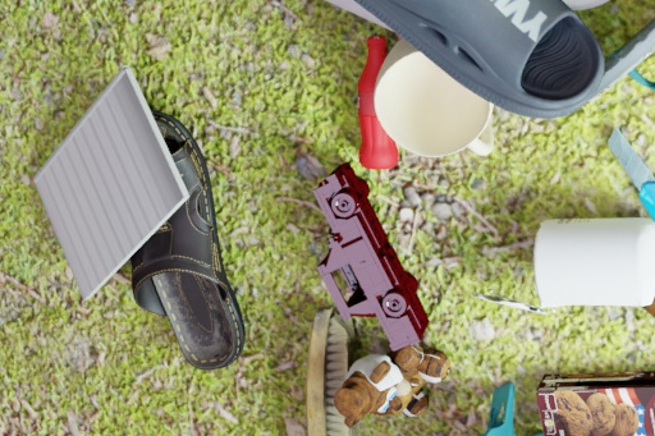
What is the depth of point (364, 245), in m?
1.04
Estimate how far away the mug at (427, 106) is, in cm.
99.6
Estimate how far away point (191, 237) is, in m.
1.10
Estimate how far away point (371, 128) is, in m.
1.03
